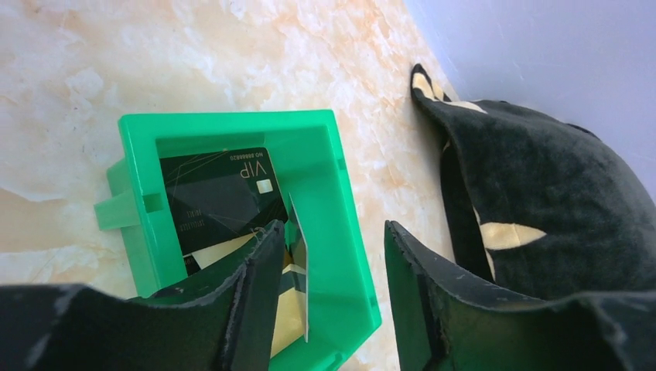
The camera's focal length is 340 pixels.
The arm's lateral step to align the jaws with the dark VIP card at [224, 196] is 6.5 centimeters to the left.
The fingertips would draw even with the green bin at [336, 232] after a forward move of 3.3 centimeters.
